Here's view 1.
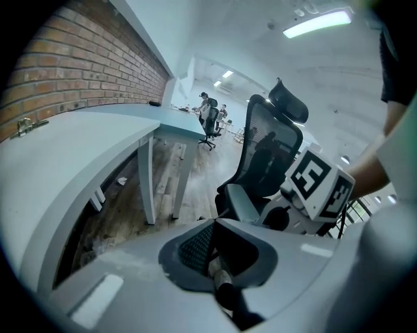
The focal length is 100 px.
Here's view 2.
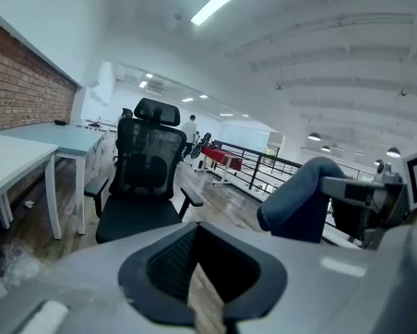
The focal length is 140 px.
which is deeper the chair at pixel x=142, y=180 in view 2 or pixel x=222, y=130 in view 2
My answer is pixel x=222, y=130 in view 2.
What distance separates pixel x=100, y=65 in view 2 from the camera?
It's roughly 174.2 cm from the lens.
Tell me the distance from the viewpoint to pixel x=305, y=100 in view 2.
It's about 405.6 cm away.
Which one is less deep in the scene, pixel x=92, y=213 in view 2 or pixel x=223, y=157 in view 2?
Pixel x=92, y=213 in view 2 is nearer.
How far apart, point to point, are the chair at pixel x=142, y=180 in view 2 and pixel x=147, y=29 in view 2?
Close to 321.2 cm.
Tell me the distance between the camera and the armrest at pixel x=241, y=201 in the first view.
About 29.9 cm.
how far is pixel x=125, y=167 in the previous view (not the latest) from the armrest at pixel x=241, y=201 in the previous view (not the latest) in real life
Straight line: 139.6 cm.
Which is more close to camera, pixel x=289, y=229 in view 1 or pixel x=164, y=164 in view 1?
Closer: pixel x=289, y=229 in view 1
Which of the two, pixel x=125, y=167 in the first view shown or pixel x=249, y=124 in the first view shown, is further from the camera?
Pixel x=125, y=167 in the first view shown, I'd say.
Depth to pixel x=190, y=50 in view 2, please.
It's about 262.7 cm away.
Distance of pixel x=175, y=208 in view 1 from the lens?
The depth is 71.8 cm.
